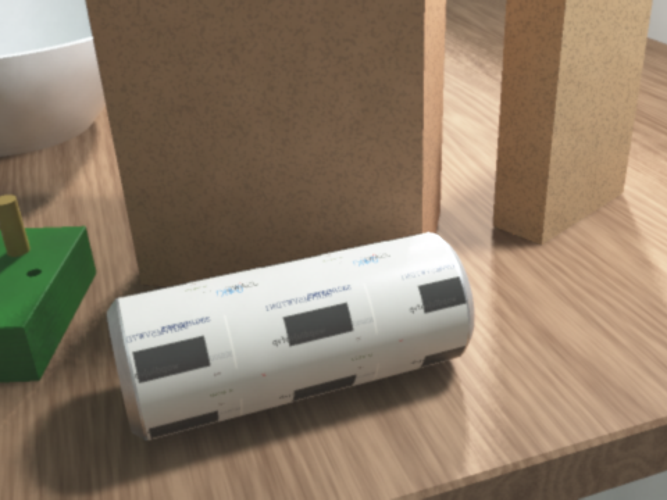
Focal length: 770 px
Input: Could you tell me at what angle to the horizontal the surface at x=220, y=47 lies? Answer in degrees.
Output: 90
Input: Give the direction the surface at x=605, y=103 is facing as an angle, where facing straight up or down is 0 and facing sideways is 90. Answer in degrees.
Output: 90
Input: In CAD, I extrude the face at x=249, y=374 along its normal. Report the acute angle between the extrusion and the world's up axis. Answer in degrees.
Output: 80
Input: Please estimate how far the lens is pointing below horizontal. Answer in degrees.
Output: 29
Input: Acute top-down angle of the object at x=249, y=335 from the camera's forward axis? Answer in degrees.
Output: 72
